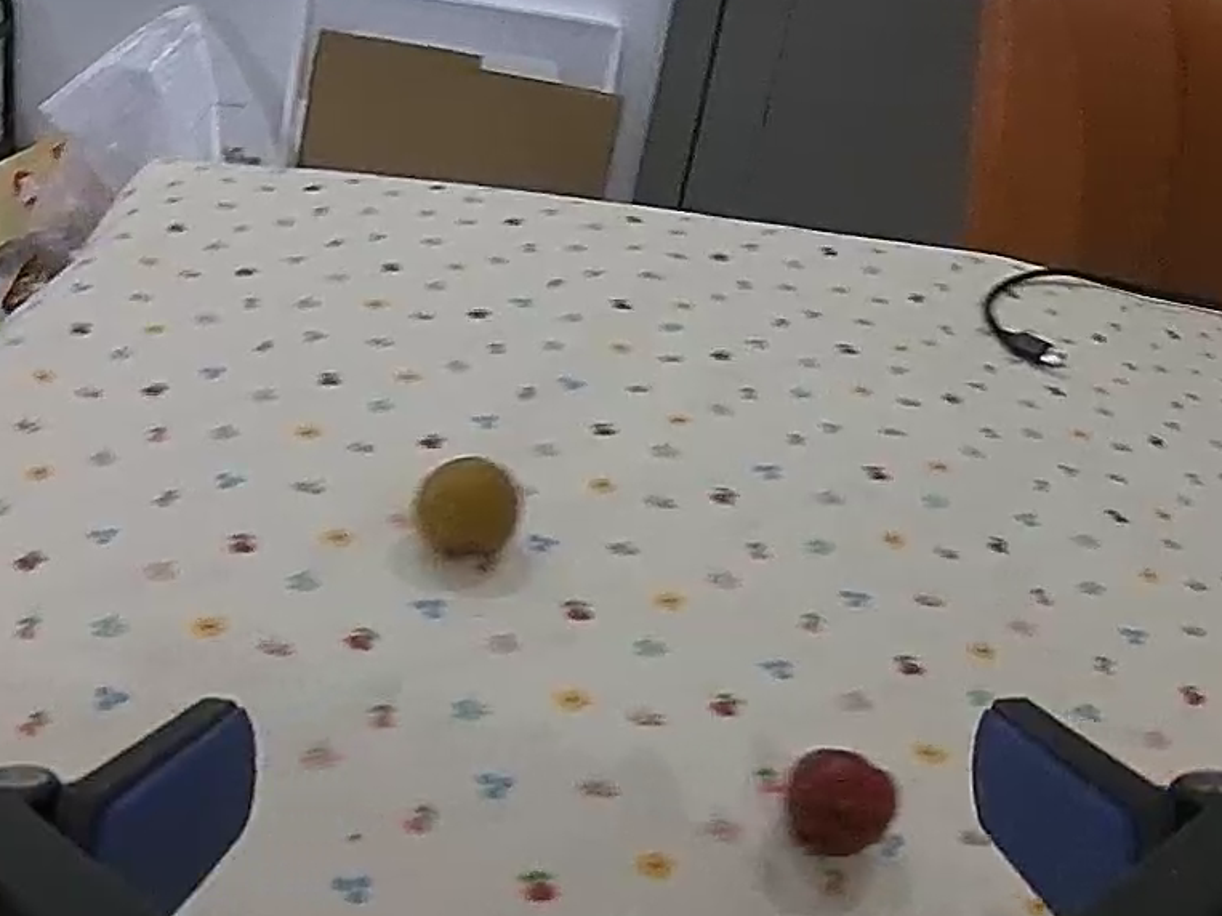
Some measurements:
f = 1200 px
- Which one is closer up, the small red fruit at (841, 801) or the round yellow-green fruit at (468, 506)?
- The small red fruit.
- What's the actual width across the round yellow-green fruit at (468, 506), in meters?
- Approx. 0.028 meters.
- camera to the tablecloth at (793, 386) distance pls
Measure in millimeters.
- Approx. 429 millimeters.
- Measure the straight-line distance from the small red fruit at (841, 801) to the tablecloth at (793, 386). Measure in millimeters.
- Approx. 210 millimeters.
